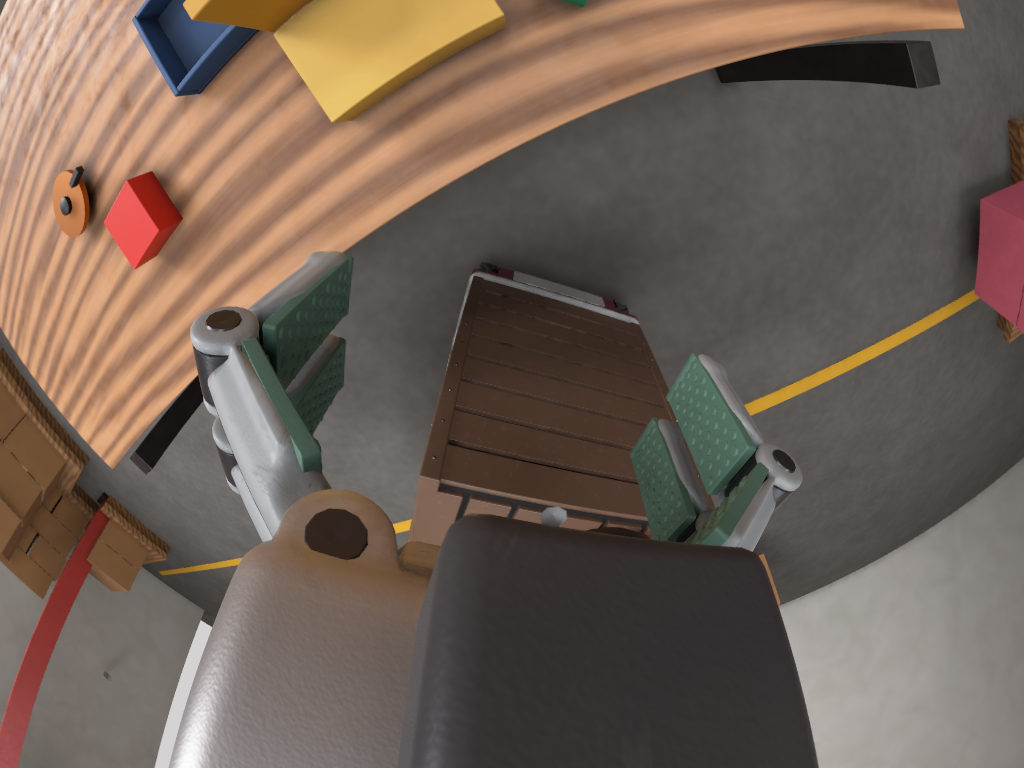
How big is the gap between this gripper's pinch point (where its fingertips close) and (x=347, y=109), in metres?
0.320

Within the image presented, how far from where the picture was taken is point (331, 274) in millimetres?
101

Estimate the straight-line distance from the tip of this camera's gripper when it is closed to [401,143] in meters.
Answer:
0.339

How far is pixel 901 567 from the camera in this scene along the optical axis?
246.1cm

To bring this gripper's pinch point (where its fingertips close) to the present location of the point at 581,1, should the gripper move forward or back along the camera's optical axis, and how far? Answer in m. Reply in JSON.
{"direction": "forward", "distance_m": 0.113}

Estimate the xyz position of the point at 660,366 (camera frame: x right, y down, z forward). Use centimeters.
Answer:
(54.3, -6.4, 143.9)

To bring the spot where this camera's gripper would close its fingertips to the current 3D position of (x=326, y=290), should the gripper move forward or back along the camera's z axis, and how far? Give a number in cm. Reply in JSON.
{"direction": "back", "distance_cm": 3.6}

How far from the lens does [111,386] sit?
563 millimetres

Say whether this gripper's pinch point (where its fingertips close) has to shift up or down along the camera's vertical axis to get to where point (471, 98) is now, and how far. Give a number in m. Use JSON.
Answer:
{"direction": "up", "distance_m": 0.268}

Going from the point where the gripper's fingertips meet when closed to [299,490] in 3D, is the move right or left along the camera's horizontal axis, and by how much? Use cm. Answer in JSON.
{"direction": "left", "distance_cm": 3.2}

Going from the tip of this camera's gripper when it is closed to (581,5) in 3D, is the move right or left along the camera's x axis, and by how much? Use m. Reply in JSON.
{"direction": "right", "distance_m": 0.064}

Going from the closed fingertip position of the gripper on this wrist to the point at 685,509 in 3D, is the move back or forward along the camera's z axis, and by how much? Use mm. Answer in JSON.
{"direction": "back", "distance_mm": 23}

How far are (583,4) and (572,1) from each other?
0.011 metres

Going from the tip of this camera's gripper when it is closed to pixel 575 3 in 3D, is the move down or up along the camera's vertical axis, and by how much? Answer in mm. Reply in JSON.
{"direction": "up", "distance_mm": 342}

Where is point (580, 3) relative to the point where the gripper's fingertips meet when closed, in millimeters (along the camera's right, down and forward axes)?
(62, -337, 119)

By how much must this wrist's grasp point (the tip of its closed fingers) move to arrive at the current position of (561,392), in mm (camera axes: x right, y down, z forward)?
(94, 22, 641)

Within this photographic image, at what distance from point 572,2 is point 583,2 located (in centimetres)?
1.5

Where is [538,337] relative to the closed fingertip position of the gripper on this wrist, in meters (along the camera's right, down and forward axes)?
(0.060, -0.099, 0.783)

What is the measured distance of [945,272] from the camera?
1.060m
